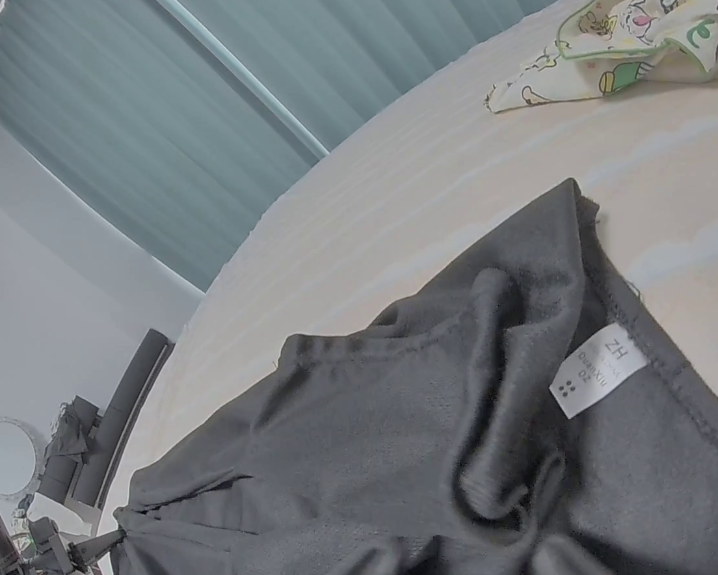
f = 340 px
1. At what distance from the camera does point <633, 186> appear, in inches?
Around 4.8 in.
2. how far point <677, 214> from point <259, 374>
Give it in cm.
The distance is about 32.2 cm.
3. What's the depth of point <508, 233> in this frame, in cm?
It's roughly 12.8 cm from the lens.
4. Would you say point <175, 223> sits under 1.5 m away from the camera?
no
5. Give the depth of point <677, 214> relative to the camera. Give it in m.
About 0.096 m.
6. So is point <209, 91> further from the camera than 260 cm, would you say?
no
